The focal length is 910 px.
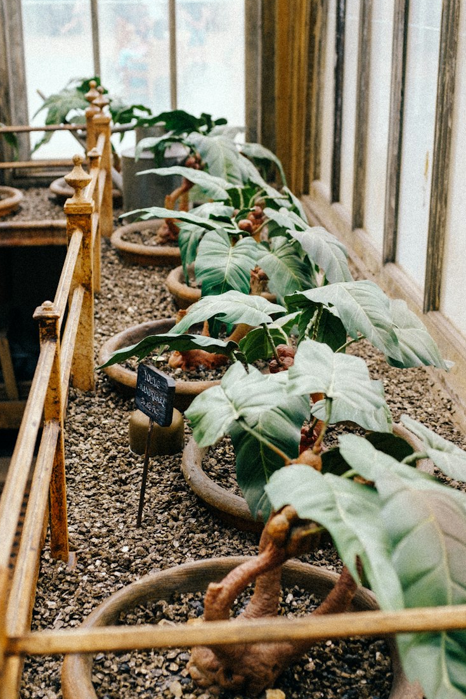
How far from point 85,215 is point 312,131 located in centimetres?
261

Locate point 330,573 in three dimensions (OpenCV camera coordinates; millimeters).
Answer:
(195, 446, 1820)

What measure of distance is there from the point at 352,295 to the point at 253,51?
13.0 ft

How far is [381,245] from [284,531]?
8.31 ft

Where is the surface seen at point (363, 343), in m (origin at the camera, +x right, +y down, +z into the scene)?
(0.50, -0.02, 3.48)

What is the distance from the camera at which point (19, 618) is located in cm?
134

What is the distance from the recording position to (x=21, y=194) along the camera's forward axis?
5136mm

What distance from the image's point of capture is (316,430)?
2.26 m

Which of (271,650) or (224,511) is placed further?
(224,511)

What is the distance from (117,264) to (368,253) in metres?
1.17

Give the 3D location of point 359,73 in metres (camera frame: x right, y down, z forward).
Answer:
(0.55, -1.21, 3.98)

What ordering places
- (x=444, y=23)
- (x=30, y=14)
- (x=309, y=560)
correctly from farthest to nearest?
(x=30, y=14) > (x=444, y=23) > (x=309, y=560)

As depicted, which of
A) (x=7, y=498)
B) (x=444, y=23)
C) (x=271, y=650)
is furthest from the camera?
(x=444, y=23)

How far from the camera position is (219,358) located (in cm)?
277

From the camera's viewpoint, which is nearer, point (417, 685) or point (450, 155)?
point (417, 685)

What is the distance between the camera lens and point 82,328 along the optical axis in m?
2.89

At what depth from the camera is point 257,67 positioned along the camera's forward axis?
18.1ft

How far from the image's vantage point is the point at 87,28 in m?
5.41

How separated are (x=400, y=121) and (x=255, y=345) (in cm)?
169

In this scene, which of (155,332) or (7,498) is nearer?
(7,498)

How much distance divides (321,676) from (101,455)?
3.51 feet

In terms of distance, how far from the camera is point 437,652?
1.11 m

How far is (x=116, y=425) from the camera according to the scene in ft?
8.92
